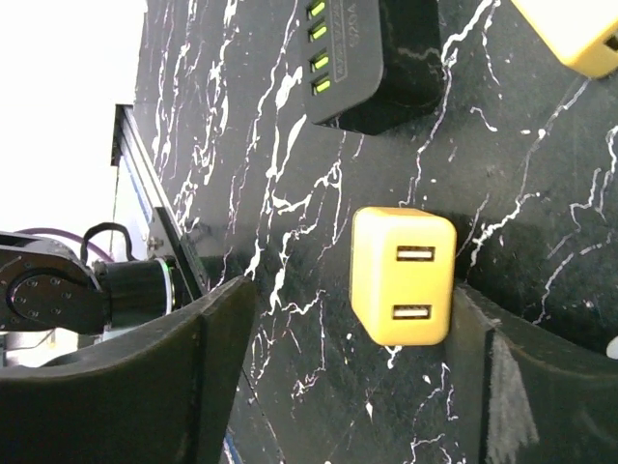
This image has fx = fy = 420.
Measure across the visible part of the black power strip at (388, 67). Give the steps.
Real size ~ 5.5 cm
Edges: (306, 67), (441, 67)
Size in pixels = 441 - 306 = 135 px
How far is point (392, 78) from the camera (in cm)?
14.1
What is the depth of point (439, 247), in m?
0.13
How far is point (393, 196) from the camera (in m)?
0.18
